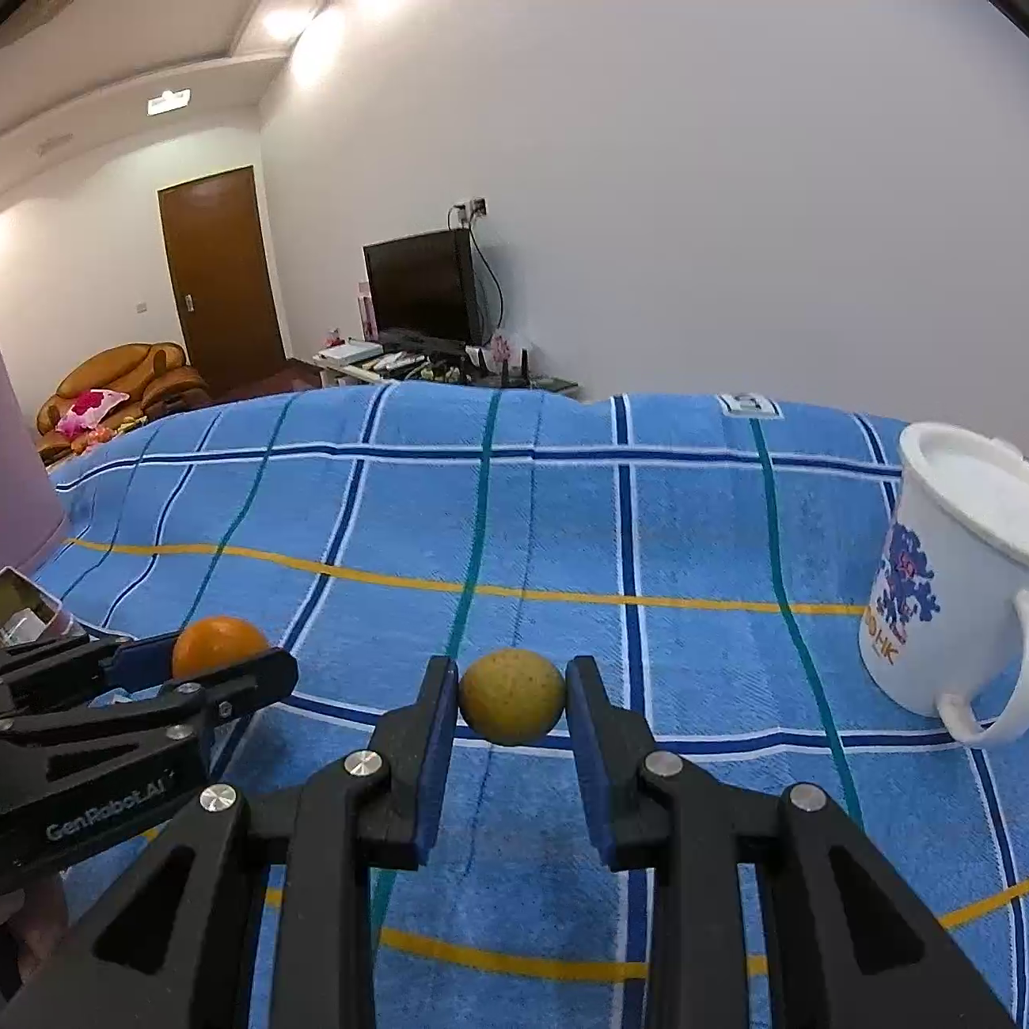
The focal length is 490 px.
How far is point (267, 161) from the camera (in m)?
2.719
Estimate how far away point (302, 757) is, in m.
0.160
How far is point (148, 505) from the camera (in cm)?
30.1
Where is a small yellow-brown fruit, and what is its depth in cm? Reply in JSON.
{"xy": [512, 691], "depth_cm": 11.1}
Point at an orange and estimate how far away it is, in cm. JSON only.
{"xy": [218, 641], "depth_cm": 14.9}
